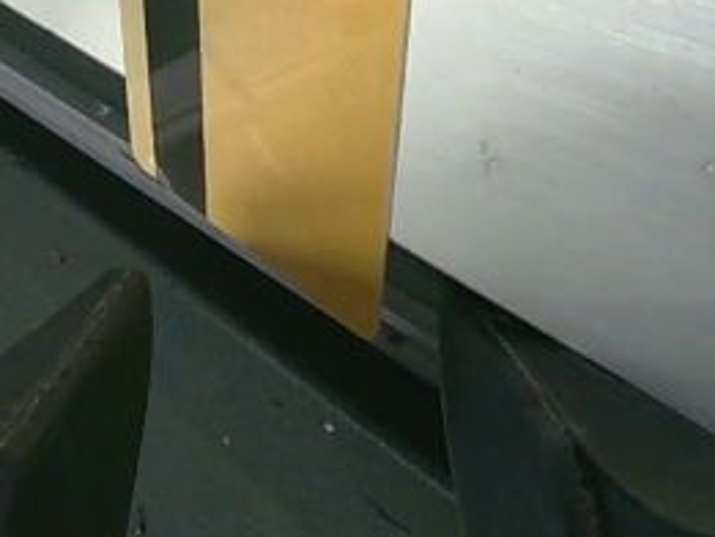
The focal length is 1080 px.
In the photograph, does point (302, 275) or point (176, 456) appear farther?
point (176, 456)

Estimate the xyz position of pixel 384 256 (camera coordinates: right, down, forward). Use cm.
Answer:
(0.3, -0.2, 13.5)

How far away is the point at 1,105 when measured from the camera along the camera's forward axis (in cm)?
22.1

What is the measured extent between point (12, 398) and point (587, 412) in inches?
1.98

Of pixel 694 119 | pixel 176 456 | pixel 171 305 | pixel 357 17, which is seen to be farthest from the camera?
pixel 176 456

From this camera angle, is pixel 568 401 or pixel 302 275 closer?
pixel 568 401

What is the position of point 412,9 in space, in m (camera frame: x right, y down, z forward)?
(0.006, -0.027, 0.112)

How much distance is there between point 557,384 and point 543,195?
2.0cm

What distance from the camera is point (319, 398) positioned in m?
0.162

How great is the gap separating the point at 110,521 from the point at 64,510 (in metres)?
0.023

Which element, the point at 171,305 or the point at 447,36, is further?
the point at 171,305

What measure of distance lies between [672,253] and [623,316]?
11mm

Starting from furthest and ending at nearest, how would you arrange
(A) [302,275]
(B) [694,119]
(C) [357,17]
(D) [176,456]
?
(D) [176,456] > (A) [302,275] > (C) [357,17] > (B) [694,119]

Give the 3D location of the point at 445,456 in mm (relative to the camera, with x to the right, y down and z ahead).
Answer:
(12, 25, 149)

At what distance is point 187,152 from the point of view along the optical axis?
0.160m

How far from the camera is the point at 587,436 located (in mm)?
90

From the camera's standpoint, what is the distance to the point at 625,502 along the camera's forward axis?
73 mm

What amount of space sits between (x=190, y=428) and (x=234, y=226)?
0.182 feet

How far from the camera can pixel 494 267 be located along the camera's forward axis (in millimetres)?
120

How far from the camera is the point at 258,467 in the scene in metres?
0.186

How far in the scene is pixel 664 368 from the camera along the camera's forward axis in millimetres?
109

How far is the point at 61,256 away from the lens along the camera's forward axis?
213 mm

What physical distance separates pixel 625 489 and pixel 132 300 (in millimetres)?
75
